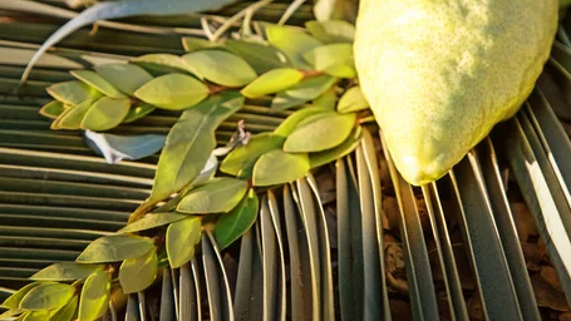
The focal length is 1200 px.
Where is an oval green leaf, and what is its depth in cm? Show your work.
Position in the image: (114, 248)
Opposite edges: (77, 258), (152, 242)
Span in pixels = √((152 - 77)² + (258 - 242)²) = 77 px
Real span ≈ 3.1 cm
Depth = focal length × real span / span in pixels = 1200 × 3.1 / 77 = 48.3 cm
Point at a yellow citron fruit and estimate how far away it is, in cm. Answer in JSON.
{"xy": [452, 30], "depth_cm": 49.0}
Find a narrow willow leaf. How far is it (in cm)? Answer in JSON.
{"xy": [143, 10], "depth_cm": 58.5}
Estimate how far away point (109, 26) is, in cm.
58.8
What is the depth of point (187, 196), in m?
0.49
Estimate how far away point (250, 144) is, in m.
0.52
